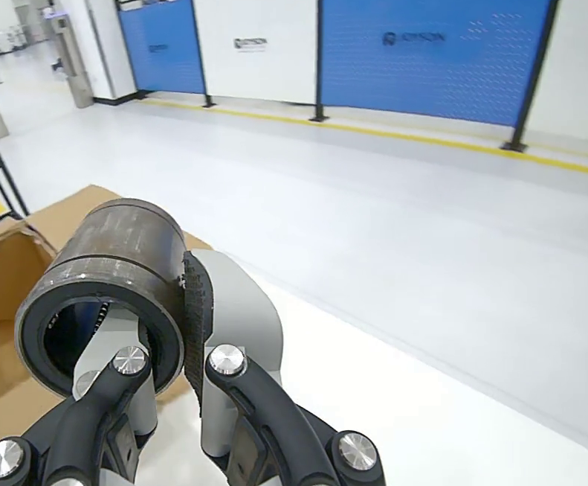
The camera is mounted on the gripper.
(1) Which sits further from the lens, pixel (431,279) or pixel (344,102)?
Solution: pixel (344,102)
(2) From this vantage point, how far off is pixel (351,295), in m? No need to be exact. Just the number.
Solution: 1.5
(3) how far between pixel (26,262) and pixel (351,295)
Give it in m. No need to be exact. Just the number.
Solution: 1.2
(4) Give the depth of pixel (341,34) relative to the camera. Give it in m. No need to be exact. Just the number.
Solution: 2.8
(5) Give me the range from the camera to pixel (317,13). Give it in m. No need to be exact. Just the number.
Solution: 2.8
